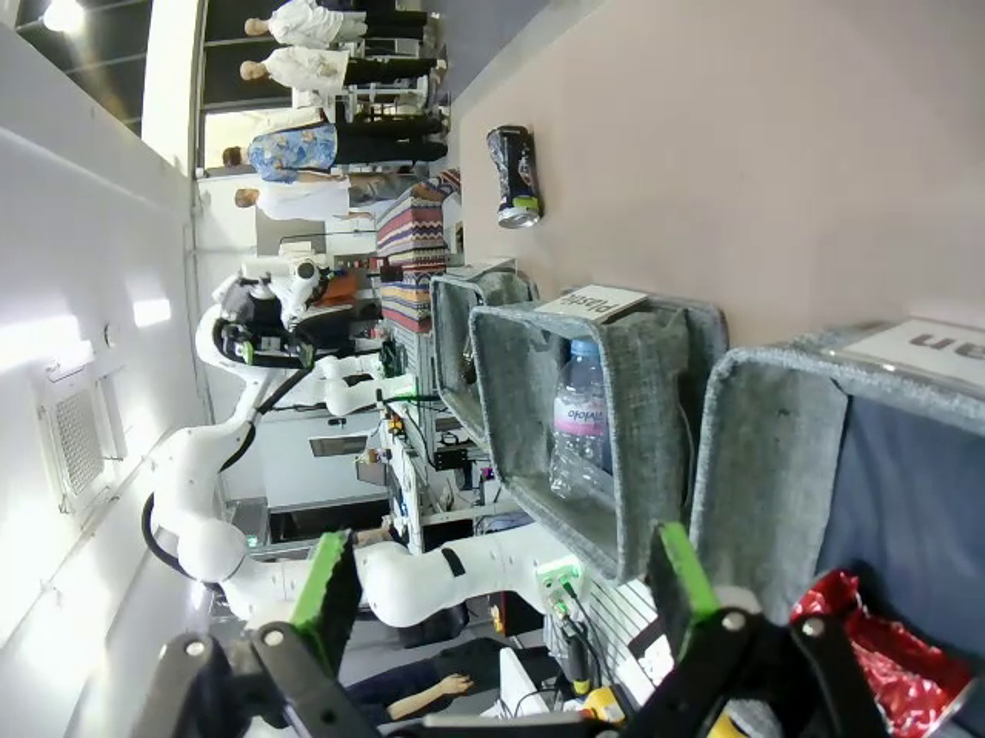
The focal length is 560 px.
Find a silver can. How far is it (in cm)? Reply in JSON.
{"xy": [511, 172], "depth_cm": 67.0}
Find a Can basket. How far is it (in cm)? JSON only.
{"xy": [770, 463], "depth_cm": 32.0}
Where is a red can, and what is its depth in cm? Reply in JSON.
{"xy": [870, 648], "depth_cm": 22.7}
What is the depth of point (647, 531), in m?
0.40
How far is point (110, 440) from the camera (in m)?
2.78
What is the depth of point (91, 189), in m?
2.58
